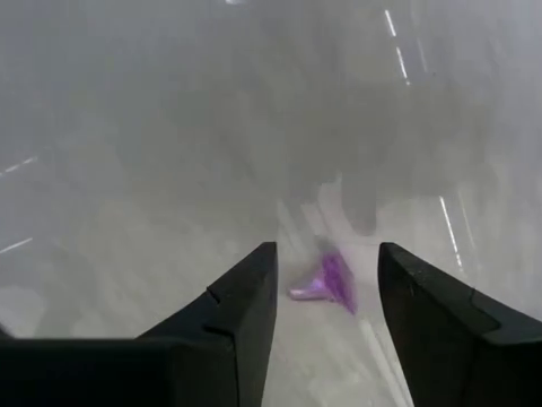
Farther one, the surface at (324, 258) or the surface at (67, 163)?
The surface at (324, 258).
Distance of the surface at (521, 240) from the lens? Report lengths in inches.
5.3 inches.
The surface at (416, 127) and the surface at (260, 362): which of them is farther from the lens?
The surface at (416, 127).
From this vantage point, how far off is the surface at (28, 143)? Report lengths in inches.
4.4 inches.
